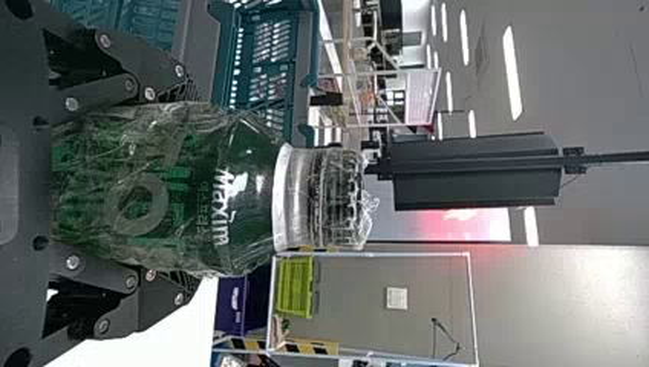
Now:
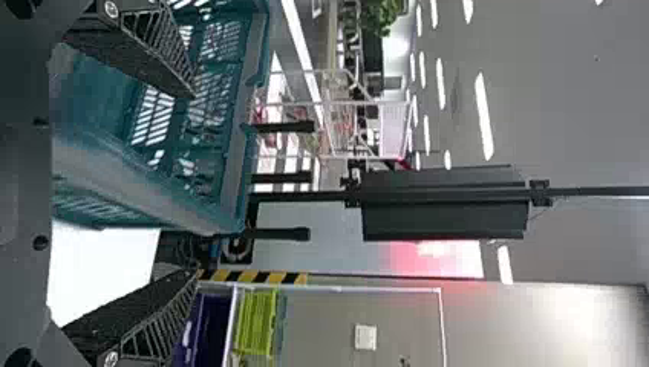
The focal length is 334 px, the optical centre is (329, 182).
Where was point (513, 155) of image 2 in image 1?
[542, 115]
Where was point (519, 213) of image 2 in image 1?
[551, 180]
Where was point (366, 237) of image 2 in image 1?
[398, 207]
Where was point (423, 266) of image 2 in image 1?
[451, 231]
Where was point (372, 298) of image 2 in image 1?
[402, 262]
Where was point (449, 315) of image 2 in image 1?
[477, 277]
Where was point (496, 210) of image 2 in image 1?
[528, 178]
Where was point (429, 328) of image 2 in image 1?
[457, 288]
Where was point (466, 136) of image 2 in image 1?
[491, 95]
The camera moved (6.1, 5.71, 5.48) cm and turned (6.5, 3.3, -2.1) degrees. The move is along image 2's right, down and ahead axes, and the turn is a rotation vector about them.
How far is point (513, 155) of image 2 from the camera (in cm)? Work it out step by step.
Match in image 1: (542, 115)
Lens distortion: small
Corrected for the turn = (542, 115) rotated by (-6.5, -3.3, 2.1) degrees = (515, 162)
Shift in y = 162 − 155 = 7 px, too small to triangulate
Estimated depth ≈ 355.2 cm
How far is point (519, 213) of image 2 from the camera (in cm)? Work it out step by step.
Match in image 1: (551, 180)
Lens distortion: small
Corrected for the turn = (551, 180) rotated by (-6.5, -3.3, 2.1) degrees = (525, 225)
Shift in y = 225 − 213 = 12 px
Pixels from centre = 225 − 182 = 43 px
Depth = (focal length × move down − pixels from centre × move ahead) / shift = (334 × 5.71 − 43 × 5.48) / 12 = (1907.14 − 235.64) / 12 = 1671.5 / 12 = 139.3 cm
